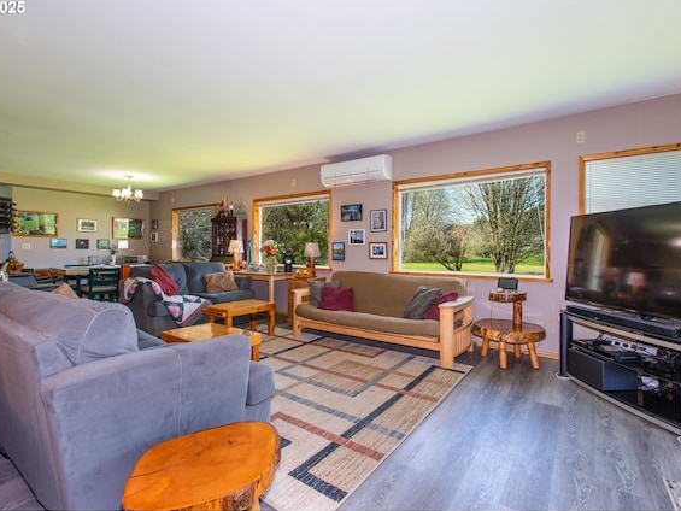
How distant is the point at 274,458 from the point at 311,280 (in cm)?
430

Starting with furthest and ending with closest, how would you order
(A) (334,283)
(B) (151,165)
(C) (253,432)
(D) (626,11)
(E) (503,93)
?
(B) (151,165) > (A) (334,283) > (E) (503,93) > (D) (626,11) > (C) (253,432)

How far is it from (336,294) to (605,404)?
299 cm

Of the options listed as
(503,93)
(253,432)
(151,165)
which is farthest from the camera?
(151,165)

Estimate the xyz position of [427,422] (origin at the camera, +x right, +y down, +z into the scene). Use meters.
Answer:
(0.60, 1.15, 2.34)

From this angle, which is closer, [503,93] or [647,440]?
[647,440]

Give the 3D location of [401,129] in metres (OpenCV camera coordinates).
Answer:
(0.75, -1.53, 4.15)

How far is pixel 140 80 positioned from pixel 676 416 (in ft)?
15.6

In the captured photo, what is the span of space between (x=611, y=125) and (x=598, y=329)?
2124 millimetres

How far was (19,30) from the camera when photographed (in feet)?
7.82

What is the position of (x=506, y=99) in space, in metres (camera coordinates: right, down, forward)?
(1.61, -1.51, 3.26)

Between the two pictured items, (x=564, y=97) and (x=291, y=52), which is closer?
(x=291, y=52)

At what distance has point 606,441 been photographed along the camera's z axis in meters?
2.06

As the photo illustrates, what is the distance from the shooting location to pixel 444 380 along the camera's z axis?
309 centimetres

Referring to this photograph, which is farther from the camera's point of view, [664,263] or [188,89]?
[188,89]

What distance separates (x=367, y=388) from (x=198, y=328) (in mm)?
1654

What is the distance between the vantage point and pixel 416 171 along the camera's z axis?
4724 mm

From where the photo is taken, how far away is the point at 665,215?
238 cm

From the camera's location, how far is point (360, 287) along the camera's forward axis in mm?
4824

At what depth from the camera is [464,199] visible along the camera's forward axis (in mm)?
4490

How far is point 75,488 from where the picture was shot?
1.27 metres

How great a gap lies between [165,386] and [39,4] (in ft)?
7.81

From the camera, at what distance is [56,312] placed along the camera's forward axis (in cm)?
147
